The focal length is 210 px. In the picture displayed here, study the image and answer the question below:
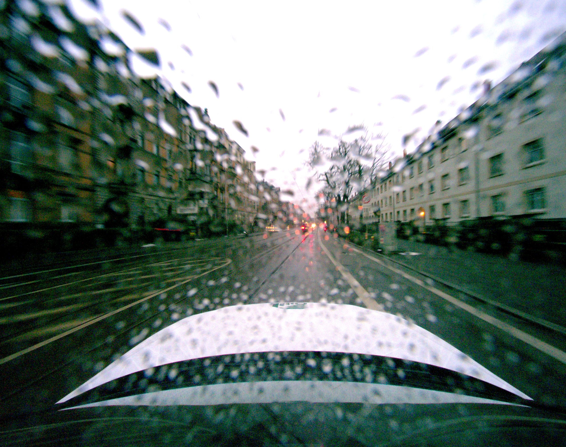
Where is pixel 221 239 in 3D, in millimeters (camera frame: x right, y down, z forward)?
(-7440, 1941, 24210)

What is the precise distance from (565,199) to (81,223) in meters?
32.1

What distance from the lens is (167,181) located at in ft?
87.4

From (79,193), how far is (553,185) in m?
32.1

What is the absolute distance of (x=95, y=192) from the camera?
17.8 metres

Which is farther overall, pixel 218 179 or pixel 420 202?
pixel 218 179

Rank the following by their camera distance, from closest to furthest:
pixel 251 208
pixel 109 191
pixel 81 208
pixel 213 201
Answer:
pixel 81 208 < pixel 109 191 < pixel 213 201 < pixel 251 208

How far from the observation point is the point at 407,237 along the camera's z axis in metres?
17.7

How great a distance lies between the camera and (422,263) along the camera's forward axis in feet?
25.7

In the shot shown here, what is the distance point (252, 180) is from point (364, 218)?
3451cm

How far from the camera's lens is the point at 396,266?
7498 millimetres

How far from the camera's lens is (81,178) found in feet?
55.4

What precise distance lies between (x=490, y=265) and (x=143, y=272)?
37.3ft

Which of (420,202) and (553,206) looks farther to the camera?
(420,202)

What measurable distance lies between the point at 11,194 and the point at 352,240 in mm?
24542

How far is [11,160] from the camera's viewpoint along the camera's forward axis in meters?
12.9

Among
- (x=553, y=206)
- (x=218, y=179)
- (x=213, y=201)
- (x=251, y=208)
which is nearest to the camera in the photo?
(x=553, y=206)

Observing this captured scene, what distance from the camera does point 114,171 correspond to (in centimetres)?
2178

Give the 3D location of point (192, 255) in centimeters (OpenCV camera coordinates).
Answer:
(-477, 166, 1072)

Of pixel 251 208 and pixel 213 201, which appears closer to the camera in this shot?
pixel 213 201

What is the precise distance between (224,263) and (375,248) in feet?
28.5

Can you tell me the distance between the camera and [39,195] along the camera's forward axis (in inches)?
564

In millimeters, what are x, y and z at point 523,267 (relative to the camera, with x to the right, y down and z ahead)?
(7059, 1346, 6331)
